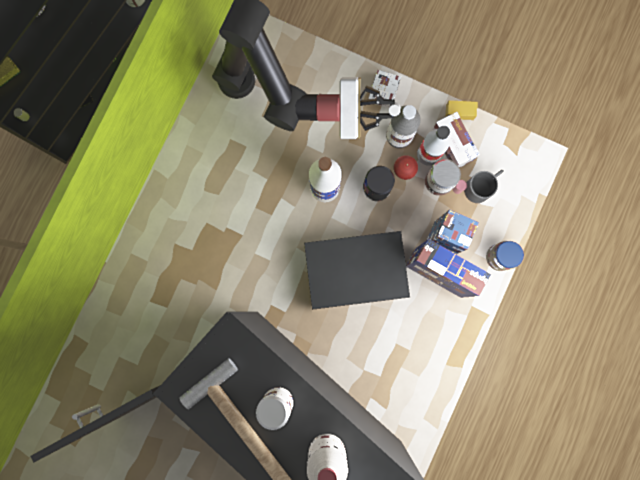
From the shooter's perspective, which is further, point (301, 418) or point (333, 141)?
point (333, 141)

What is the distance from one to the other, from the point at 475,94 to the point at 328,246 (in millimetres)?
1175

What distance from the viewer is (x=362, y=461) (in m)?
1.21

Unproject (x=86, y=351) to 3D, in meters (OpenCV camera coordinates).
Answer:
(-0.601, 0.287, 1.746)

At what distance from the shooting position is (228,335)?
1.23m

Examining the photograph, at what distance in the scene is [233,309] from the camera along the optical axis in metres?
1.75

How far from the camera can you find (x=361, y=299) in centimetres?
169.3

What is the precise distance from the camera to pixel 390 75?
178.7 centimetres

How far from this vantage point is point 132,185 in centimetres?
171.2

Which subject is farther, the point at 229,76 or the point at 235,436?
the point at 229,76

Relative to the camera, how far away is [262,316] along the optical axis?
1.74 m

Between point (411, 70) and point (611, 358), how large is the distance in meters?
1.29

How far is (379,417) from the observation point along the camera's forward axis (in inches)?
67.89

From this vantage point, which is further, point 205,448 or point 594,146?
point 594,146

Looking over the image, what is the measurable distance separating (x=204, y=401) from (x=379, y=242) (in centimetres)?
66.8

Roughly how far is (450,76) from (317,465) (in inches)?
73.81

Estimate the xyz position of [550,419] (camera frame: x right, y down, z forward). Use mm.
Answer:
(830, 646, 2440)
